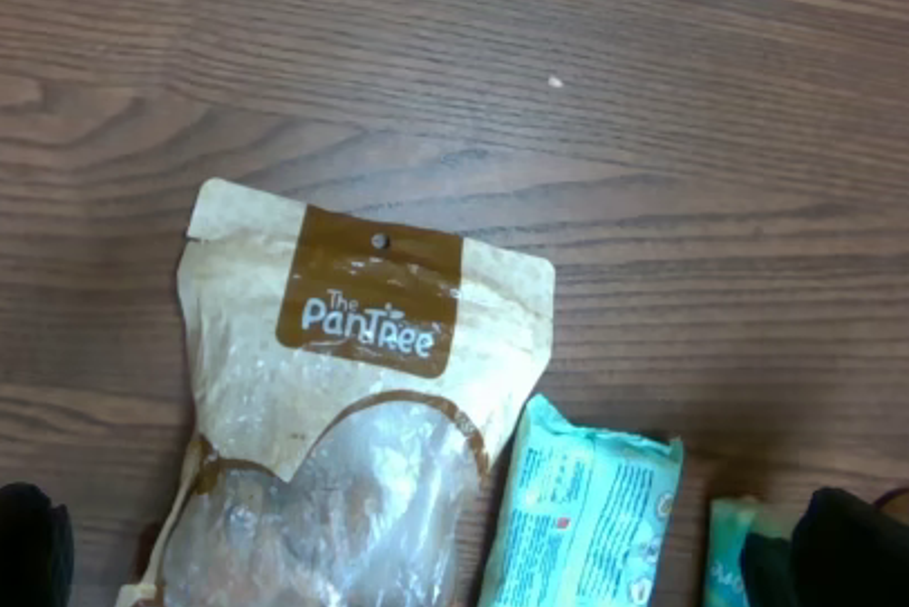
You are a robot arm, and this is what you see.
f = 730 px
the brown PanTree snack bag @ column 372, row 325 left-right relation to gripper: Left.
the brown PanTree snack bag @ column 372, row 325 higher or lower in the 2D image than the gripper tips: Higher.
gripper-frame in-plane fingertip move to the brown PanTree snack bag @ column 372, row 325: Left: 0.5 inches / down: 2.9 inches.
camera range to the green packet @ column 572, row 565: 12.1 inches.
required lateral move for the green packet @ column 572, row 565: Right.
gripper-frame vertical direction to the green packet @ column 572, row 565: Down.
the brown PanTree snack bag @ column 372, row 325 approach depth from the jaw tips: 7.0 inches.
